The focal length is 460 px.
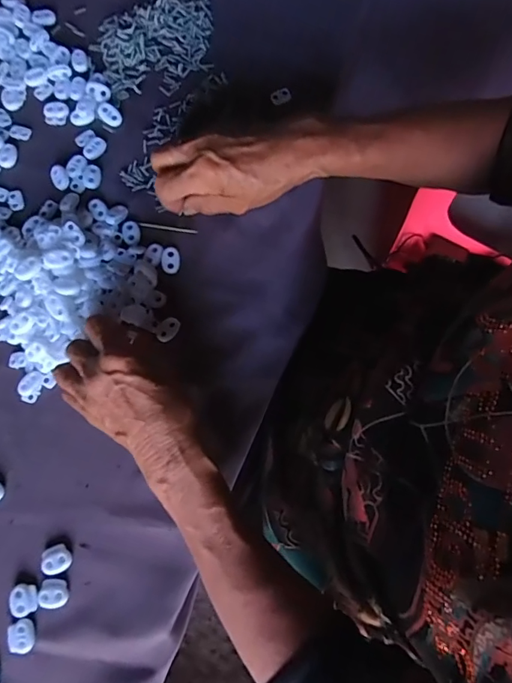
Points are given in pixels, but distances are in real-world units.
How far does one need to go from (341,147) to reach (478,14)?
31.7 centimetres

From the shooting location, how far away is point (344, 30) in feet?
1.75

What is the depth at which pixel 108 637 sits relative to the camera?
33.9cm

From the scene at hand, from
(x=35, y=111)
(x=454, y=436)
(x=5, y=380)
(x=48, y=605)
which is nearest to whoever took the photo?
(x=454, y=436)

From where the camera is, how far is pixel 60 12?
456mm

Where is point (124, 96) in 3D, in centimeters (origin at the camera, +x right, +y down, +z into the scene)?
(-12.4, -23.1, 43.6)

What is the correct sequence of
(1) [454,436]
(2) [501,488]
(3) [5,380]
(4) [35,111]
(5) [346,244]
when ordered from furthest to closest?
(5) [346,244] > (4) [35,111] > (3) [5,380] > (1) [454,436] > (2) [501,488]

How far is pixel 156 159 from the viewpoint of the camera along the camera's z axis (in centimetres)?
37.0

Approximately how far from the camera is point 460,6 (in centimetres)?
50.2

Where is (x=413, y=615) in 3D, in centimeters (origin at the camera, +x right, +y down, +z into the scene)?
(8.1, 14.1, 23.2)

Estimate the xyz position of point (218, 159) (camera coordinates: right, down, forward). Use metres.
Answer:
(-0.027, -0.135, 0.342)

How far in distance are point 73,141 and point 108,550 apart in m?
0.36

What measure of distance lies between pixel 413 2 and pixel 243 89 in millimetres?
236

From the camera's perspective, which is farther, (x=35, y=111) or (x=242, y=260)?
(x=35, y=111)

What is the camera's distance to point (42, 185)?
42.1cm

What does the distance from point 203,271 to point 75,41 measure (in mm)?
274

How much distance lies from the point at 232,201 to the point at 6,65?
0.27 metres

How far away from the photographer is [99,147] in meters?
0.42

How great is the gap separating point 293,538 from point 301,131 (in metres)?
0.32

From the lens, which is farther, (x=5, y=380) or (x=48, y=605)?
(x=5, y=380)

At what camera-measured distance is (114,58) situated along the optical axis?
441 mm

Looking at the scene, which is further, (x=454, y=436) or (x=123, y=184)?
(x=123, y=184)

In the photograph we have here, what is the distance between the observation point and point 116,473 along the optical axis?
0.36 metres
